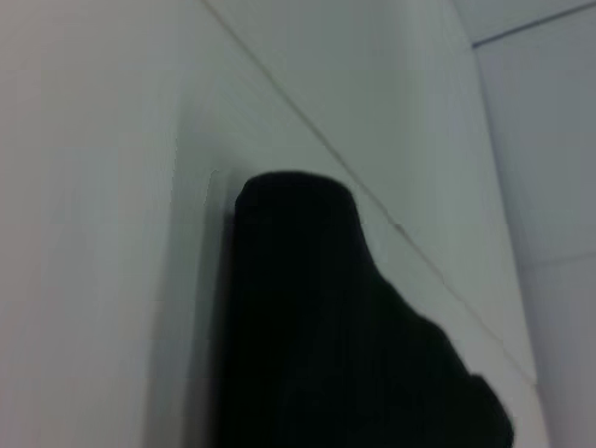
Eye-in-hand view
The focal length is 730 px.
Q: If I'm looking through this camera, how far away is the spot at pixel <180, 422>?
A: In camera coordinates, the spot at pixel <180, 422> has a depth of 255 mm.
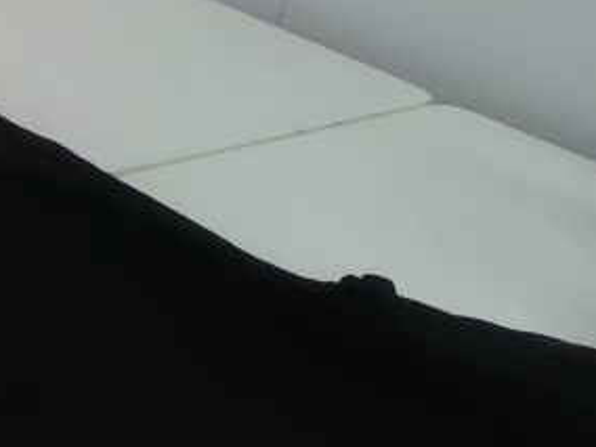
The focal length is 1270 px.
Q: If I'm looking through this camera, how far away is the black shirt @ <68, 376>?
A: In camera coordinates, the black shirt @ <68, 376> has a depth of 455 mm.
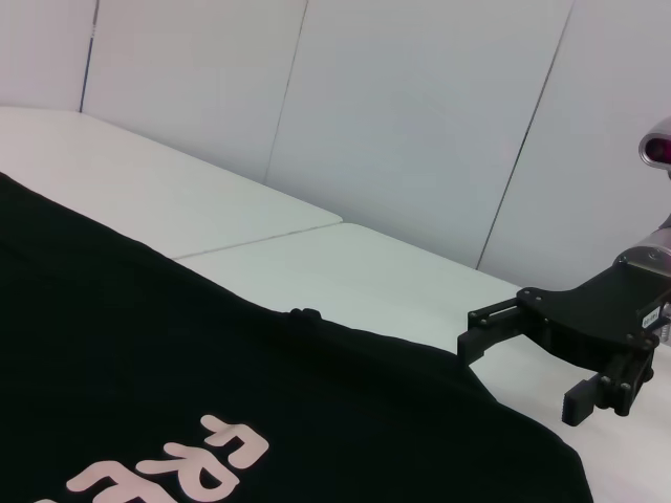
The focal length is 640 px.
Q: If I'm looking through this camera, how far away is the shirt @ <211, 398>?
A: In camera coordinates, the shirt @ <211, 398> has a depth of 403 mm.
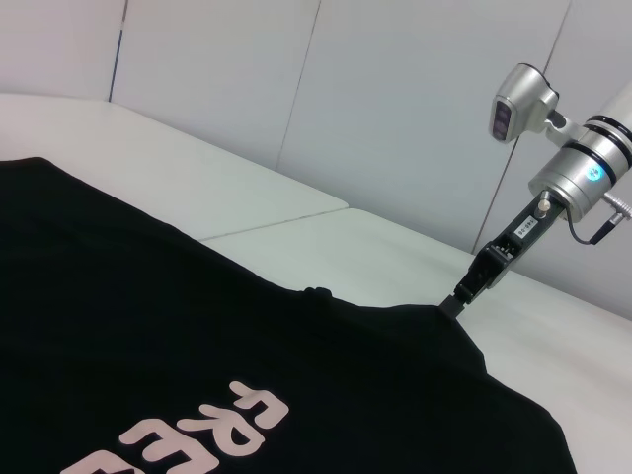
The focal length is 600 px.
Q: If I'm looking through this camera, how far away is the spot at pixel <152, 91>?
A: In camera coordinates, the spot at pixel <152, 91> has a depth of 1136 mm.
